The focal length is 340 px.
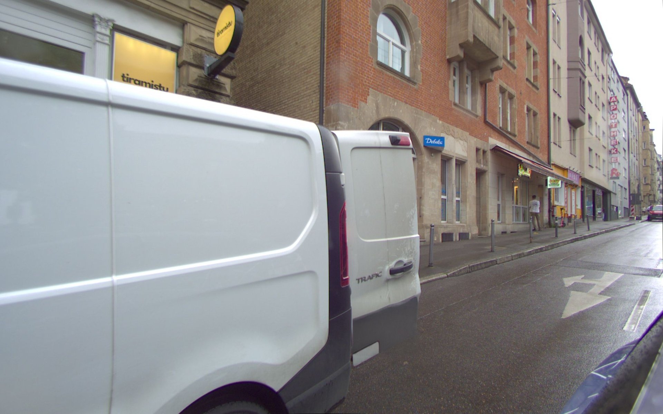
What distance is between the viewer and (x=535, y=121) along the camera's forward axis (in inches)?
772

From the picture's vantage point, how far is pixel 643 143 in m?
63.2

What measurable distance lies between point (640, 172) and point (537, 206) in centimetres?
5700

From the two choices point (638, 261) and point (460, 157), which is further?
point (460, 157)

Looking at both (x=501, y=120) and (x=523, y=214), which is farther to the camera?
(x=523, y=214)

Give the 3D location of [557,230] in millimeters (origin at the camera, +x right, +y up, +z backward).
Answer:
(12098, -1387, -18021)

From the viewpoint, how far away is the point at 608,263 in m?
8.90

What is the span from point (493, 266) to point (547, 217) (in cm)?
1525

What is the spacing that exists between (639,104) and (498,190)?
6562 centimetres

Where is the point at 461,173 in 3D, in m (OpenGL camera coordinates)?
(5.33, 1.14, -13.59)

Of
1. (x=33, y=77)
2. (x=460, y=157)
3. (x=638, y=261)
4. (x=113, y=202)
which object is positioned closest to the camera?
(x=33, y=77)

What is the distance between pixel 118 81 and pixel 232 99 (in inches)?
16.2

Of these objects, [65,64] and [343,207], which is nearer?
[65,64]

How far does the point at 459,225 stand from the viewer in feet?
41.7

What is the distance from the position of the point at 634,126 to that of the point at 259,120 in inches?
2874

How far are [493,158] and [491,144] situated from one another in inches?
24.0

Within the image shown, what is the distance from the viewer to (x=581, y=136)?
88.5 ft

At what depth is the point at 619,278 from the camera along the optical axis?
7170 millimetres

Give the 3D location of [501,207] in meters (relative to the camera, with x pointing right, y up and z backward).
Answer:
(8.30, -0.22, -16.35)

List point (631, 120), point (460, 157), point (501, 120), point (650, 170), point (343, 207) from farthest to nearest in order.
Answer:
point (650, 170)
point (631, 120)
point (501, 120)
point (460, 157)
point (343, 207)

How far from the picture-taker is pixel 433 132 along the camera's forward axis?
11651 millimetres

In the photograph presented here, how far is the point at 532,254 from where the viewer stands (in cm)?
1041

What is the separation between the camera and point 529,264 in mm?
8689
